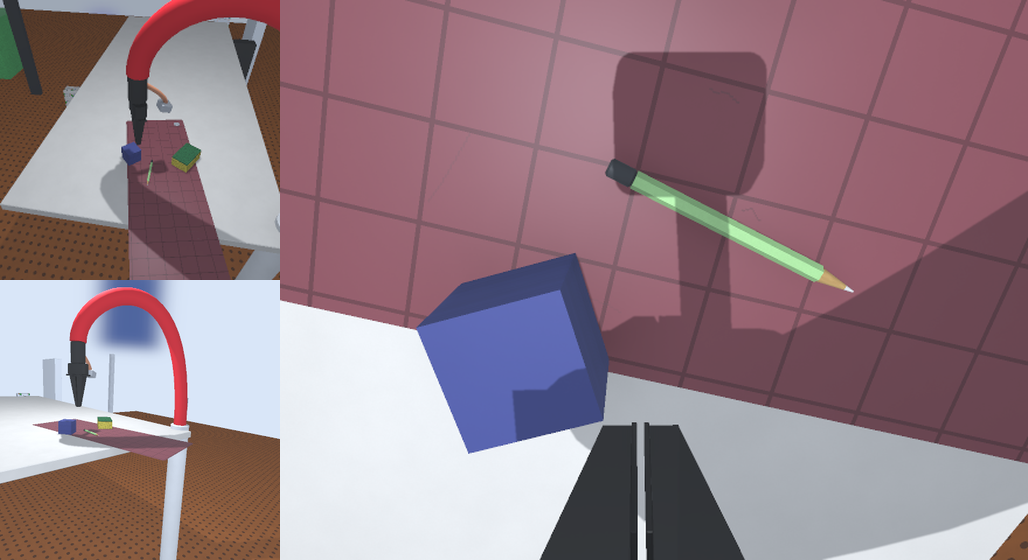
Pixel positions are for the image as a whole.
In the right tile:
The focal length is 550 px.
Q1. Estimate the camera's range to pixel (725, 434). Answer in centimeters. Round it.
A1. Around 25 cm

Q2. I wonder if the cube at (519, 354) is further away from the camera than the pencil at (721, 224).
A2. No

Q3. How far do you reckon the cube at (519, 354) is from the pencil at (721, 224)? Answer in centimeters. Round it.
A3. Around 9 cm

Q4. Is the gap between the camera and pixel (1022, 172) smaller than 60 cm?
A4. Yes

